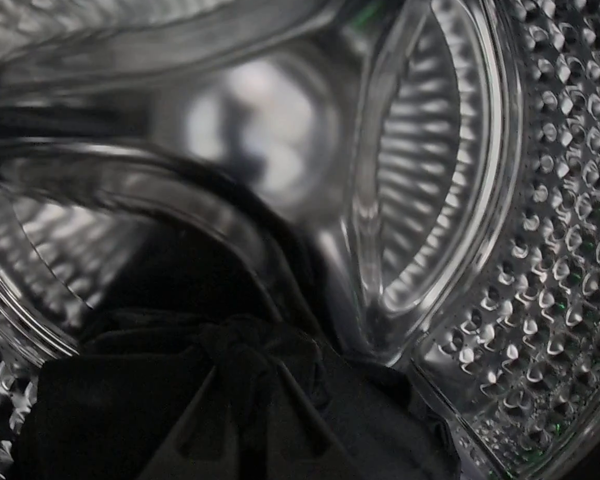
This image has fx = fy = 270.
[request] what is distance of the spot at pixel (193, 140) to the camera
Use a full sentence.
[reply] The spot at pixel (193, 140) appears at a camera distance of 12.0 centimeters.
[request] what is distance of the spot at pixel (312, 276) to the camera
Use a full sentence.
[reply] The spot at pixel (312, 276) appears at a camera distance of 16.9 centimeters.
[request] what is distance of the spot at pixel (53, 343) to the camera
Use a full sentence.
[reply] The spot at pixel (53, 343) appears at a camera distance of 15.2 centimeters.
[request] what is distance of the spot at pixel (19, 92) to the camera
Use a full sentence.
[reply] The spot at pixel (19, 92) appears at a camera distance of 8.6 centimeters.
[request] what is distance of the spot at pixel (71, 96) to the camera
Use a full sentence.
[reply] The spot at pixel (71, 96) appears at a camera distance of 9.5 centimeters.
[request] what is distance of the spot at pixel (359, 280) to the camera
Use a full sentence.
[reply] The spot at pixel (359, 280) appears at a camera distance of 19.1 centimeters.
